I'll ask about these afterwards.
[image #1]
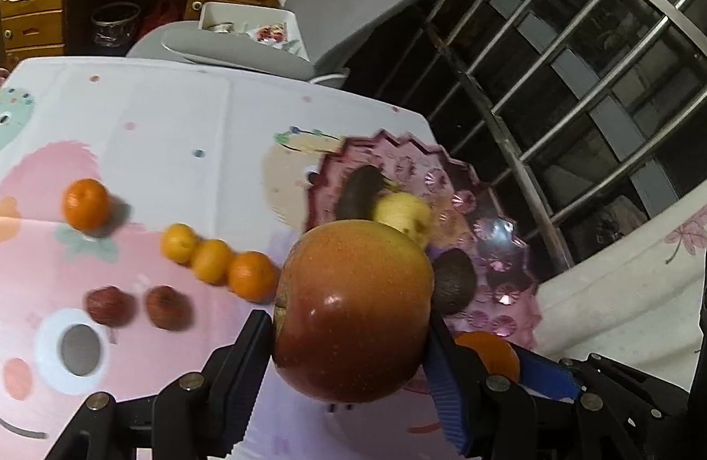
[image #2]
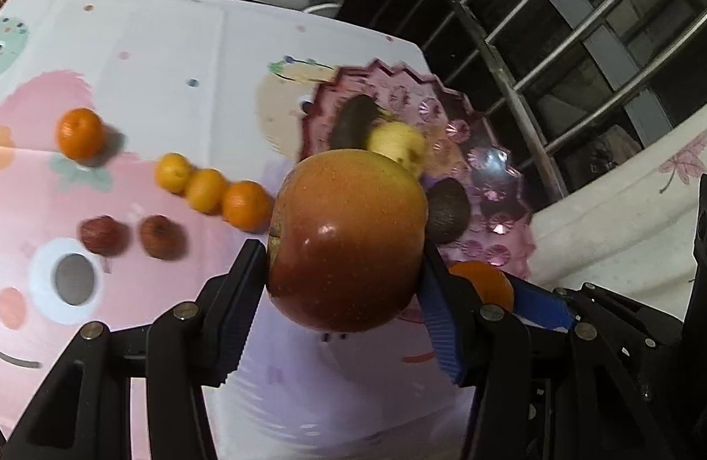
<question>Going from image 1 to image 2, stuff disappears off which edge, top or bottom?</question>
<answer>Top.</answer>
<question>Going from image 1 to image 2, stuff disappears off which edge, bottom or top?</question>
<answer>Top.</answer>
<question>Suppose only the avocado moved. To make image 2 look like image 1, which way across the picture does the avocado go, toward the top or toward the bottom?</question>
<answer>Toward the bottom.</answer>
